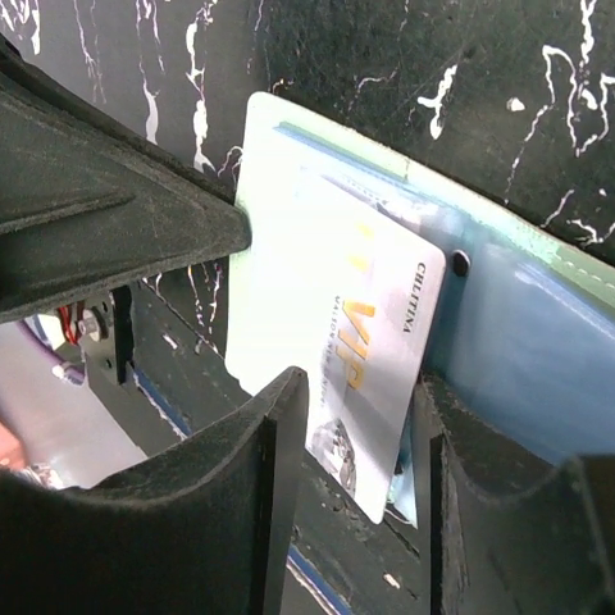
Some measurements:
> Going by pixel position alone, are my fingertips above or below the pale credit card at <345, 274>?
Below
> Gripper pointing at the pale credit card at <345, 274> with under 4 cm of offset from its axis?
Yes
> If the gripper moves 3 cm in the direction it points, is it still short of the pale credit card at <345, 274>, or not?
No
